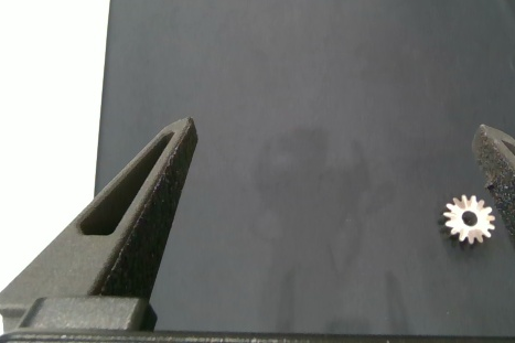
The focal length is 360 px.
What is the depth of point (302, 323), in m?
0.369
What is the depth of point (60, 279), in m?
0.066
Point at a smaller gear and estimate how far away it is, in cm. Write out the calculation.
Location: (471, 221)
Edge pixels: (461, 197), (477, 239)
Size in the image = sqrt((477 - 461)**2 + (239 - 197)**2) = 45 px
Actual size ~ 4.5 cm
Distance from the camera = focal length * actual size / size in the image = 360 * 4.5 / 45 = 36.0 cm
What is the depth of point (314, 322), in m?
0.369
